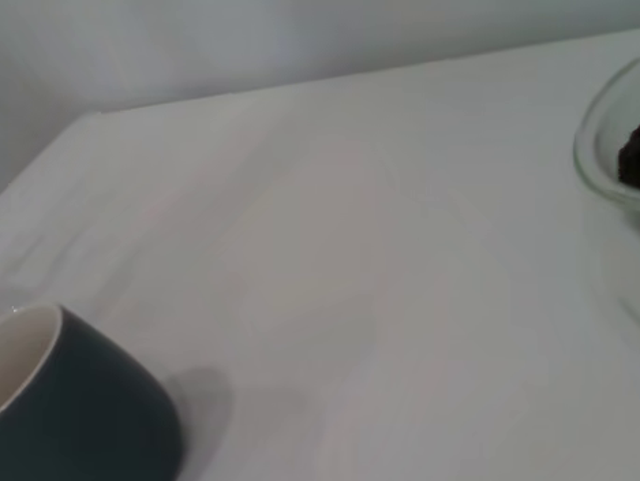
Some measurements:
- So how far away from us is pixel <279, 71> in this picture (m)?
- 0.645m or so.
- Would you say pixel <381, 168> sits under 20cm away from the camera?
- no
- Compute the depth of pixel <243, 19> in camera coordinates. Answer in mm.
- I'd say 616mm.
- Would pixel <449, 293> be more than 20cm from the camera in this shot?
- yes
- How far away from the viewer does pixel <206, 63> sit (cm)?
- I'd say 68.2cm.
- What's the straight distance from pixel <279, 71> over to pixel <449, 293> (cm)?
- Just about 32.6cm.
